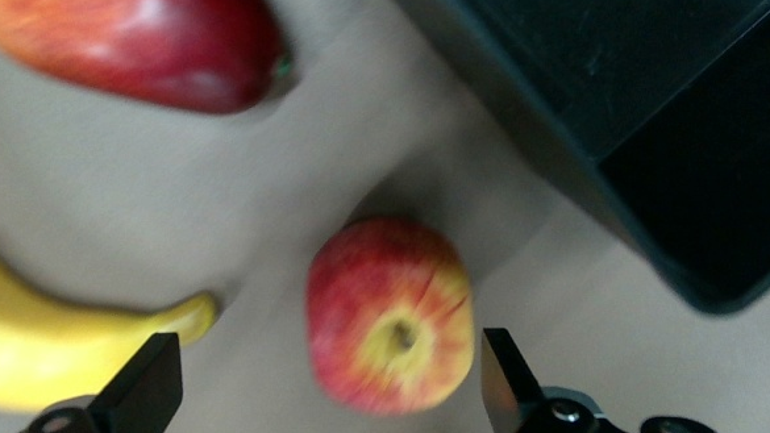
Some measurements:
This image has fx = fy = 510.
Hooking the banana and towing it rightward across the picture would take it which way, away from the centre or toward the centre? toward the centre
Is the banana less or more of a hazard to an arm working on the left side of the view than to one on the right? more
